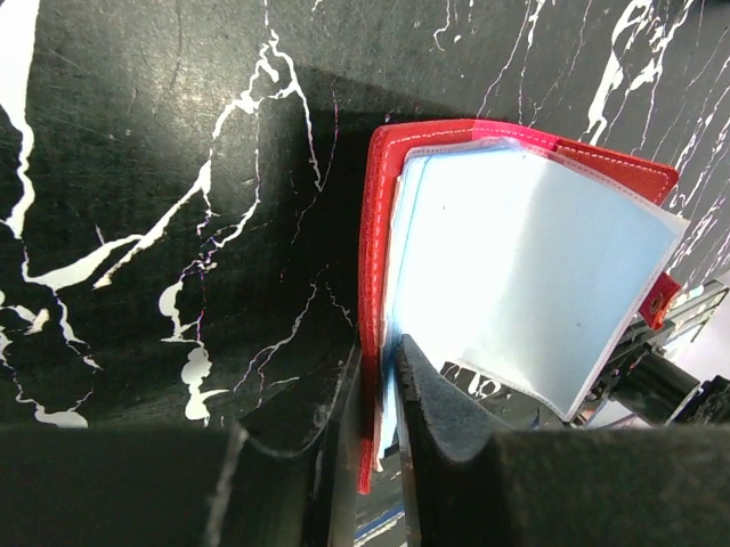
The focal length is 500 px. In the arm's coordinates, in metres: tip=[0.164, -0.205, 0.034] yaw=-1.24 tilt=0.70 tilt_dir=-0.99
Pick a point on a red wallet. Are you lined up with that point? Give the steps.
Red wallet: at (647, 177)
Where the gripper would land, going straight down: (337, 300)
Error right in the image ≈ 0.106 m
Error up in the image ≈ 0.026 m
Image right, in the arm's axes = (cos(yaw), sin(yaw)) = (cos(-1.24), sin(-1.24)) = (0.325, -0.946)
Image up, in the arm's axes = (-sin(yaw), cos(yaw)) = (0.946, 0.325)
Move = error right × image right + error up × image up = 0.106 × (0.325, -0.946) + 0.026 × (0.946, 0.325) = (0.059, -0.092) m
Target = tip + move = (0.164, -0.205) + (0.059, -0.092) = (0.223, -0.297) m
Distance to move = √(0.059² + (-0.092)²) = 0.109 m
Lined up (within 0.02 m)? 0.109 ≥ 0.02, so no
